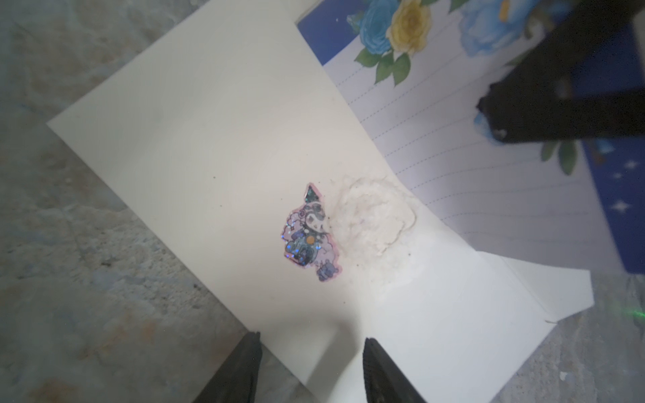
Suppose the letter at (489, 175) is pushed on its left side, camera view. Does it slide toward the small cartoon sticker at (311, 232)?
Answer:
No
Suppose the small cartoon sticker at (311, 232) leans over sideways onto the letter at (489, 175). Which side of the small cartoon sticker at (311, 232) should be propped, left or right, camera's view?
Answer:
Right
